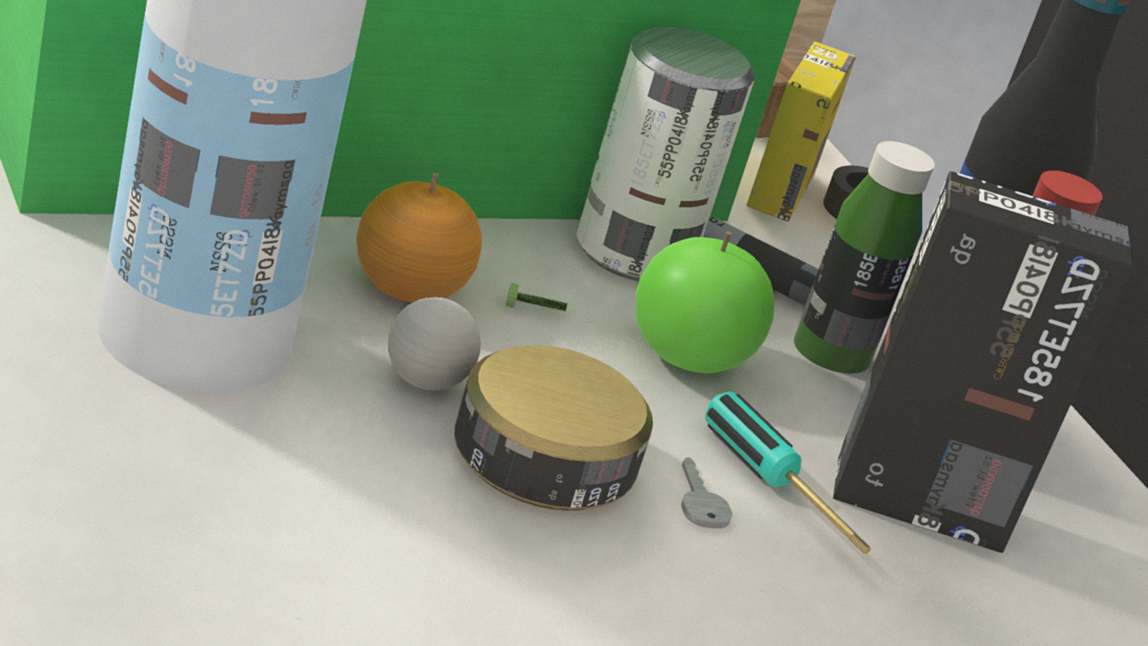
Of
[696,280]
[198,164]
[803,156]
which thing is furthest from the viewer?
[803,156]

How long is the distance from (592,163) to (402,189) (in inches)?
6.02

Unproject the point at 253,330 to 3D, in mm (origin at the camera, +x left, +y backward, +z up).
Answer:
(140, -881, -3)

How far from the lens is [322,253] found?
101.5 centimetres

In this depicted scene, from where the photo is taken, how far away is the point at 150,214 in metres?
0.851

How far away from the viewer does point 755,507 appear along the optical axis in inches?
36.26

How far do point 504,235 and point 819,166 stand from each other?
26.3cm

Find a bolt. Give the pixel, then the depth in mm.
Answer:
(532, 299), 1015 mm

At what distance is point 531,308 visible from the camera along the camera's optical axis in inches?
40.18

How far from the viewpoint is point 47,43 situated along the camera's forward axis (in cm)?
93.1

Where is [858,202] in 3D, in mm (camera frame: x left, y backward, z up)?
(-142, -1008, 60)

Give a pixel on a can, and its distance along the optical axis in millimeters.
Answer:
(553, 427), 870 millimeters

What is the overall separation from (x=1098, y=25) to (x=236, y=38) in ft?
1.370

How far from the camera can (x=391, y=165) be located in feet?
3.428

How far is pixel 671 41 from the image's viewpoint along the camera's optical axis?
3.412 ft

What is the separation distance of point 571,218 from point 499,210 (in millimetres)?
45

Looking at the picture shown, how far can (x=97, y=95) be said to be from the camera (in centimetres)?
95.6

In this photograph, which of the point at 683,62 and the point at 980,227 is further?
the point at 683,62

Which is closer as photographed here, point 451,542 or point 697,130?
point 451,542
